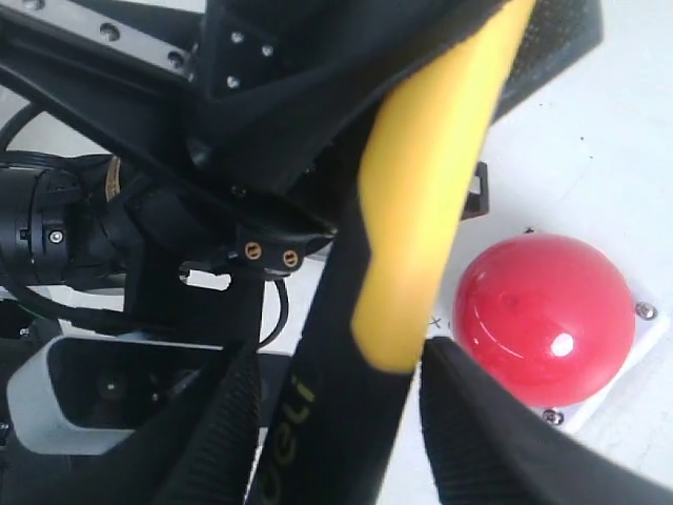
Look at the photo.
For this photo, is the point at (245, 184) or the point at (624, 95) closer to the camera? The point at (245, 184).
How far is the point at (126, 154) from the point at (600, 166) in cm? 28.8 cm.
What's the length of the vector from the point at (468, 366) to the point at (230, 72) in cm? 8.3 cm.
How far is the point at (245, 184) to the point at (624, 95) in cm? 29.2 cm.
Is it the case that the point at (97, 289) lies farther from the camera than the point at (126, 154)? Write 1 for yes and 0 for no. 1
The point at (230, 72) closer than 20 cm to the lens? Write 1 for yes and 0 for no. 1
